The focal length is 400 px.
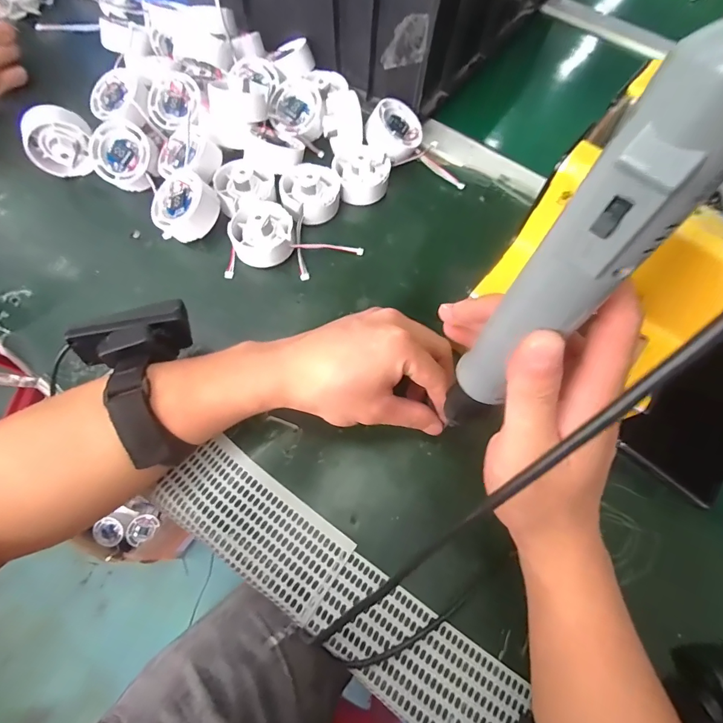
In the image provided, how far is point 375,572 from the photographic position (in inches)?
10.33

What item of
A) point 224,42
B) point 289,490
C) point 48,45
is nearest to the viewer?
point 289,490

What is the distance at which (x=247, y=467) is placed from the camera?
0.28 metres

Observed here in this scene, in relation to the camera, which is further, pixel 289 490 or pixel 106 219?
pixel 106 219

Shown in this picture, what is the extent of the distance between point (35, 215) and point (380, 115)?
342mm

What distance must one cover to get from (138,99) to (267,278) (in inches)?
8.90

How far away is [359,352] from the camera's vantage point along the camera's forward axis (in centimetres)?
24.4

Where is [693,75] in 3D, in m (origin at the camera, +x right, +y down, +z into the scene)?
(0.081, -0.070, 0.098)

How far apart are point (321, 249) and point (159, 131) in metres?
0.21

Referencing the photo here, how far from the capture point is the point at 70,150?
364 mm

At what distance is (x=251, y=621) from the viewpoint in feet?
1.35

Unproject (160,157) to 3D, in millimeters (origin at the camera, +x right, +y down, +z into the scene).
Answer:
(-187, -190, 370)

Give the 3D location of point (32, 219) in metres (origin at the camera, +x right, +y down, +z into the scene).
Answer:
(-0.312, -0.135, 0.376)

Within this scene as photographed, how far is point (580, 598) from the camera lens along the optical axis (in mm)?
189

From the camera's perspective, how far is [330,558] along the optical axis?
0.26 meters

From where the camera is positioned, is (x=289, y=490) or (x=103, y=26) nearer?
(x=289, y=490)

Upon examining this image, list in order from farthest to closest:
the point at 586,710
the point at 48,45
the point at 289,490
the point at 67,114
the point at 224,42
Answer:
the point at 48,45 → the point at 224,42 → the point at 67,114 → the point at 289,490 → the point at 586,710

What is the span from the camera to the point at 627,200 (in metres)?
0.12

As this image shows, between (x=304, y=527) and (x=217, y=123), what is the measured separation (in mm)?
371

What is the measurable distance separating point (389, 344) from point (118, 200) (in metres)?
0.32

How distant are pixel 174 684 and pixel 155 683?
1.03 inches

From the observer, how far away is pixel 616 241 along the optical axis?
0.12 m

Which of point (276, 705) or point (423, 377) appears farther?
point (276, 705)
